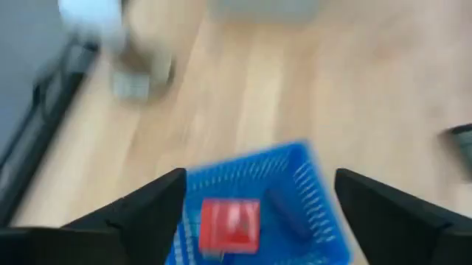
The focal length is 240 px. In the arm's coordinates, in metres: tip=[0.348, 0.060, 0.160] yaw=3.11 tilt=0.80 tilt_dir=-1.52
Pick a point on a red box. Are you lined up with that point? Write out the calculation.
Red box: pixel (230, 224)
Where the gripper would land if it went straight down: (261, 214)
Gap right in the picture ≈ -0.029 m
Gap up in the picture ≈ -0.010 m
Picture right, in the arm's axes = (cos(yaw), sin(yaw)) = (cos(3.11), sin(3.11)) = (-1.000, 0.032)
Picture up, in the arm's axes = (-sin(yaw), cos(yaw)) = (-0.032, -1.000)
Move = gap right × picture right + gap up × picture up = -0.029 × (-1.000, 0.032) + (-0.010) × (-0.032, -1.000) = (0.029, 0.009) m
New position = tip + move = (0.348, 0.060) + (0.029, 0.009) = (0.377, 0.069) m
Distance to move = √(0.029² + 0.009²) = 0.030 m
Lined up (within 0.02 m)? 0.030 ≥ 0.02, so no
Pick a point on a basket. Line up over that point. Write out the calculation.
Basket: pixel (277, 170)
Where the gripper would land if it went straight down: (261, 214)
Gap right in the picture ≈ 0.020 m
Gap up in the picture ≈ 0.051 m
Picture right, in the arm's axes = (cos(yaw), sin(yaw)) = (cos(3.11), sin(3.11)) = (-1.000, 0.032)
Picture up, in the arm's axes = (-sin(yaw), cos(yaw)) = (-0.032, -1.000)
Move = gap right × picture right + gap up × picture up = 0.020 × (-1.000, 0.032) + 0.051 × (-0.032, -1.000) = (-0.022, -0.050) m
New position = tip + move = (0.348, 0.060) + (-0.022, -0.050) = (0.326, 0.010) m
Distance to move = √((-0.022)² + (-0.050)²) = 0.055 m
Lined up before moving (within 0.02 m)? 0.055 ≥ 0.02, so no
